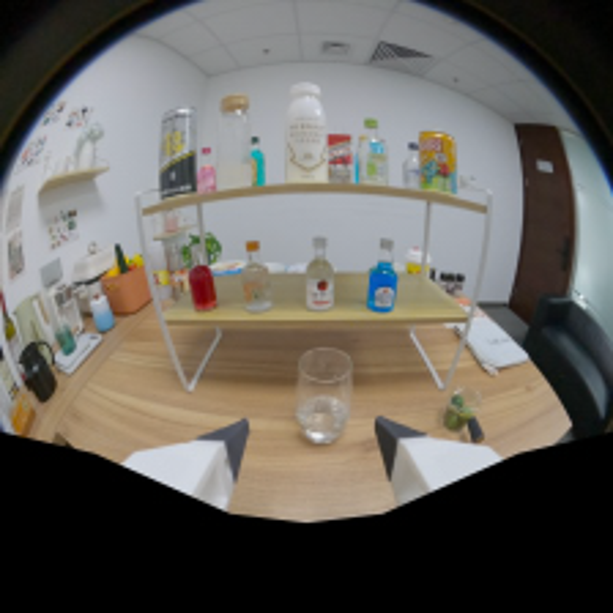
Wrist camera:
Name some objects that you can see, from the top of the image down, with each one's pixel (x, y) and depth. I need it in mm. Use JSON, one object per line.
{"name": "black and silver can", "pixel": [179, 127], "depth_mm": 205}
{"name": "white bottle", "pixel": [307, 149], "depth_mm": 230}
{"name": "yellow beverage can", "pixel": [436, 149], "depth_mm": 218}
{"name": "clear glass bottle", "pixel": [233, 160], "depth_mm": 238}
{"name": "clear glass bottle", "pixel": [258, 162], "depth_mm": 335}
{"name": "clear glass bottle", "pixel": [373, 168], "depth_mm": 242}
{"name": "clear glass bottle", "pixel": [411, 171], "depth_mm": 321}
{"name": "clear glass bottle", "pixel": [206, 176], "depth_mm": 339}
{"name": "clear glass bottle", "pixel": [318, 272], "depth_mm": 306}
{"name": "clear glass bottle", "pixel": [255, 280], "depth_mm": 309}
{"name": "red liquid bottle", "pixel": [201, 280], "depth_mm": 316}
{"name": "blue liquid bottle", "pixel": [381, 294], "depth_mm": 310}
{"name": "two-tier wooden shelf", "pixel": [420, 299], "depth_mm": 364}
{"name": "clear drinking glass", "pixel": [324, 376], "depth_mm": 312}
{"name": "small glass with limes", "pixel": [463, 403], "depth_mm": 290}

